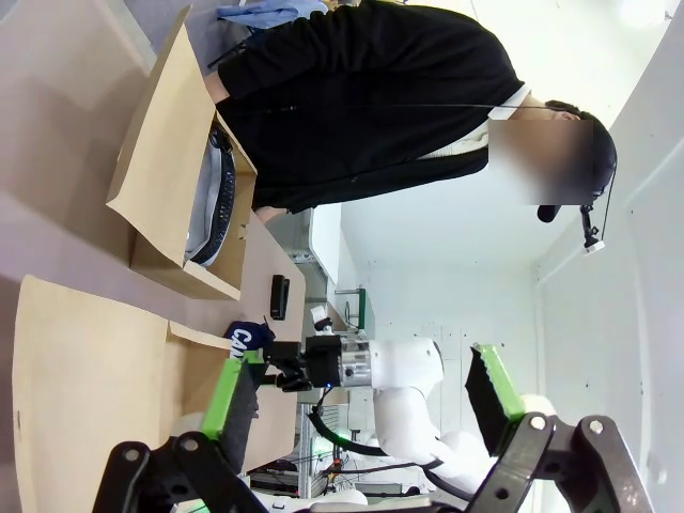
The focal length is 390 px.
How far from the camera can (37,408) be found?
0.722 feet

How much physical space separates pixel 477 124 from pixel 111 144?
65.5cm

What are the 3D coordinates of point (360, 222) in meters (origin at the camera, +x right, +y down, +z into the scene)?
(0.176, -0.366, 3.596)

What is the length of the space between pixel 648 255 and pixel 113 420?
2554 mm

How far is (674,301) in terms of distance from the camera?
4.987ft

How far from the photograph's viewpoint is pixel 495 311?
3.654 m

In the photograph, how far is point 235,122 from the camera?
764mm

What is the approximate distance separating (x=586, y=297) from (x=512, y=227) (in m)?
0.998

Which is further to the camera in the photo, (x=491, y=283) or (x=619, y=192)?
(x=491, y=283)

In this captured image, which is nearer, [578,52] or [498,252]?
[578,52]

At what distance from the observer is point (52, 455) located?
22.2 centimetres

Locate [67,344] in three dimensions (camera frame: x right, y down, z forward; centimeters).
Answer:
(-23.0, 6.9, 26.4)

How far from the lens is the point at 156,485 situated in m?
0.086

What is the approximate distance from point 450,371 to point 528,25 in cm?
300.6

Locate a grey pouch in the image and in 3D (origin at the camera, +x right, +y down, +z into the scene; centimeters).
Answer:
(215, 204), at (-18.6, -8.5, 54.6)

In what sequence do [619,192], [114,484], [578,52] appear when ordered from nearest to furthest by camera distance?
[114,484], [578,52], [619,192]

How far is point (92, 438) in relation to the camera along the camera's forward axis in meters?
0.272

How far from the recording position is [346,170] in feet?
2.618
